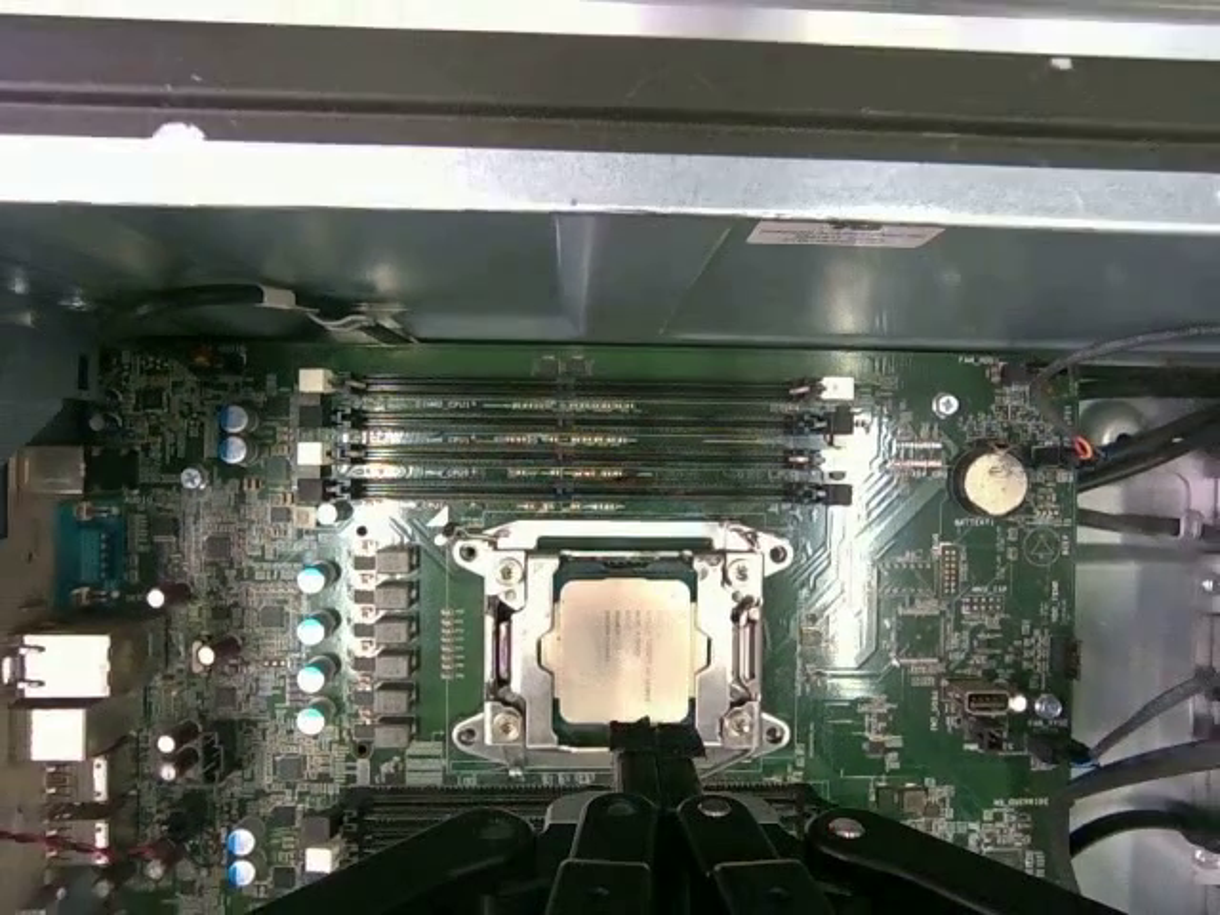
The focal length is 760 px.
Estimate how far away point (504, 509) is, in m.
0.231
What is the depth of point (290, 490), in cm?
22.9
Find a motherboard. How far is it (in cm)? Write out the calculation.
Pixel: (374, 582)
Endpoints: (44, 628), (1072, 628)
Size in the image = 1072 - 44 = 1028 px
Real size ≈ 30.5 cm
Depth = focal length · real size / size in the image = 760 · 30.5 / 1028 = 22.5 cm
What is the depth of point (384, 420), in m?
0.227
